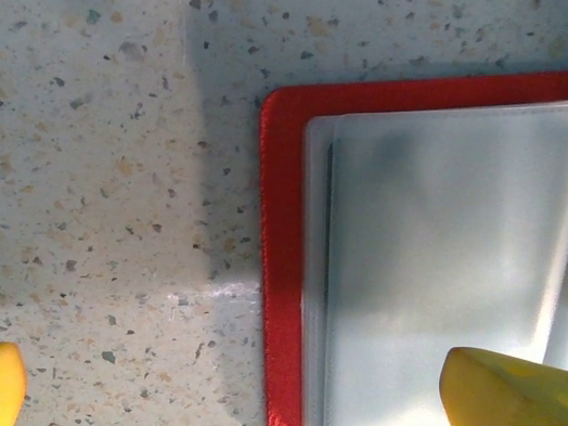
* **fingertip distance (the card holder at (x=282, y=280)) (inches):** 1
